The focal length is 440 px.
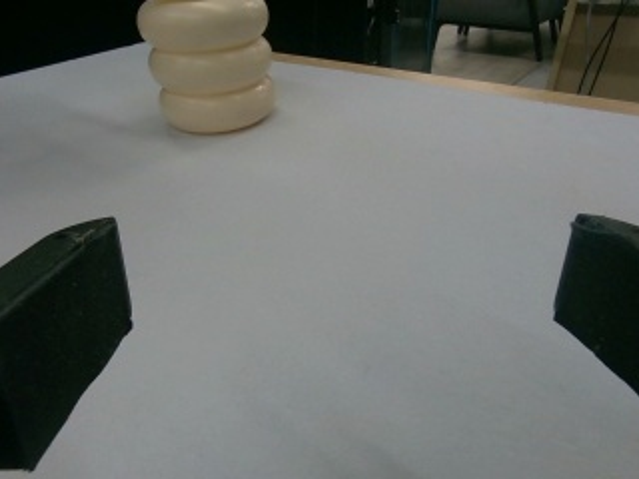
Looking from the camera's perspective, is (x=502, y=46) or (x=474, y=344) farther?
(x=502, y=46)

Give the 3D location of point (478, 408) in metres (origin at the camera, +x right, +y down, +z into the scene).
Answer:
(0.055, 0.059, 0.152)

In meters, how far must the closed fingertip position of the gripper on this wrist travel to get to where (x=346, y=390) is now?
0.069

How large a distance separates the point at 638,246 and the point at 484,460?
94 mm

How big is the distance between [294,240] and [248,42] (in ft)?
0.623

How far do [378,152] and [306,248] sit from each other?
123 mm

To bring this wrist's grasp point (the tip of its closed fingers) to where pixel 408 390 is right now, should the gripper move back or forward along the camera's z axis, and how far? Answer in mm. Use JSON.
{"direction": "forward", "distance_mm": 47}

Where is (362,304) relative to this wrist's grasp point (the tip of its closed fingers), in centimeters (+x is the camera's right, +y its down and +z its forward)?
(1.3, 2.3, 8.4)

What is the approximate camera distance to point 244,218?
258mm

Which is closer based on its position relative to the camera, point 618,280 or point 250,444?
point 618,280

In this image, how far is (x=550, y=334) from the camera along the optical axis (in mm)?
177

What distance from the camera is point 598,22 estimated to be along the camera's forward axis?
1253mm

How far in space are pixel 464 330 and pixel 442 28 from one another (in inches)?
171.27

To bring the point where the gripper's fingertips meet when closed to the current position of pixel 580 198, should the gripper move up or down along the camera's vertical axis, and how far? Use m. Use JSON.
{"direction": "up", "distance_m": 0.030}

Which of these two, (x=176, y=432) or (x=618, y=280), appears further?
(x=176, y=432)

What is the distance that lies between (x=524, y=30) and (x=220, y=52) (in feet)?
11.095

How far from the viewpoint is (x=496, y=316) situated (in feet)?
0.610

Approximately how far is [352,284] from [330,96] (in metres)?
0.275

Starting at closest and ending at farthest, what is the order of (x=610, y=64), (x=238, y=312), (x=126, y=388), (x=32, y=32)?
(x=126, y=388), (x=238, y=312), (x=32, y=32), (x=610, y=64)

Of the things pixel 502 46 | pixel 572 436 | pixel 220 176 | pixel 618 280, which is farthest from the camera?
pixel 502 46

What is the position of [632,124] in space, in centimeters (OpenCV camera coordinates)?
(24.0, -8.8, 33.6)

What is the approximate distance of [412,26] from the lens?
5.842 feet

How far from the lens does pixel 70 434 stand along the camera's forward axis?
151mm

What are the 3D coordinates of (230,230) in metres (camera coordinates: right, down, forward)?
(-0.051, -0.005, 0.249)

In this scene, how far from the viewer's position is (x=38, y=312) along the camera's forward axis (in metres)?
0.065

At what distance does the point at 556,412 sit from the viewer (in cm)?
15.0

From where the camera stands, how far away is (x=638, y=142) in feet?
1.024
